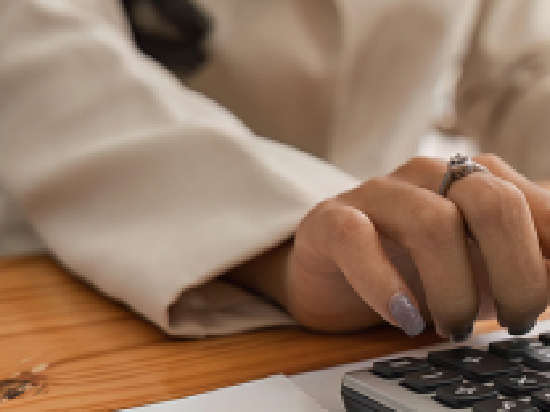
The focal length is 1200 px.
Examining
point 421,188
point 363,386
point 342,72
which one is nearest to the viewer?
point 363,386

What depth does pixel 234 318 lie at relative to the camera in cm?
46

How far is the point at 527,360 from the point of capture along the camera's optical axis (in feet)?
1.11

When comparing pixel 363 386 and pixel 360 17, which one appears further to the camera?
pixel 360 17

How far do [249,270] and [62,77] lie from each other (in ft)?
0.50

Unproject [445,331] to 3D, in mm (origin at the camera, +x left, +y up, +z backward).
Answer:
(-54, -40, -376)

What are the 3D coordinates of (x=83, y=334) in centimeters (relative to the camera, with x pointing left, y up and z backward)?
(7, -5, -46)

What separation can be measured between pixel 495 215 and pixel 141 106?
21 centimetres

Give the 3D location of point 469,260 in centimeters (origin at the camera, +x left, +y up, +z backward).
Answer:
(-6, -2, -38)

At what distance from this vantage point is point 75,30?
0.58m

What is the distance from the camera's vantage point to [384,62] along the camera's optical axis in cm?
80

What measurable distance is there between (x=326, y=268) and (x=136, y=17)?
0.36 metres

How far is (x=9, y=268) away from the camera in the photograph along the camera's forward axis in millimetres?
567

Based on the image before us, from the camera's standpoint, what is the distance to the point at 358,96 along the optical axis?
821 mm

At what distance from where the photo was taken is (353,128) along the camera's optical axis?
832 mm

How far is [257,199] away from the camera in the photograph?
18.7 inches

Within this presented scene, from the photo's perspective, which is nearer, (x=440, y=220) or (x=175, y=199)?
(x=440, y=220)

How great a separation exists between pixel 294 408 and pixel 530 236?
9 cm

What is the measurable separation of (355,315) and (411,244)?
0.06 metres

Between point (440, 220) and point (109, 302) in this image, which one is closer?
point (440, 220)

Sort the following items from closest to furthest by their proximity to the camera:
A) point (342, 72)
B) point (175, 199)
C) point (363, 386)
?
point (363, 386)
point (175, 199)
point (342, 72)

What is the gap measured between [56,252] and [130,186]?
0.05 meters

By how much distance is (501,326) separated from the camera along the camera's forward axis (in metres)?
0.40
